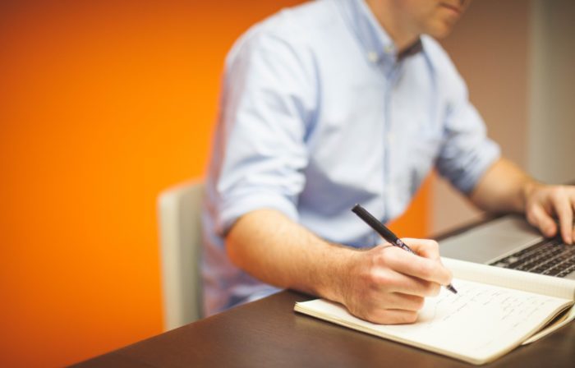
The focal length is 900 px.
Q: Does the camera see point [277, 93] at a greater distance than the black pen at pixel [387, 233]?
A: Yes.
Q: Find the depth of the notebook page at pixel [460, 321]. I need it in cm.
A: 73.1
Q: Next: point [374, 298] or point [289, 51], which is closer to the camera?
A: point [374, 298]
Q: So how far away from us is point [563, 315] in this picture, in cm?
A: 75.6
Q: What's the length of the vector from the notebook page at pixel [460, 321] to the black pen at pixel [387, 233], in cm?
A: 9.4
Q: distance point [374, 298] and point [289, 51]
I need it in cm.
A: 43.4
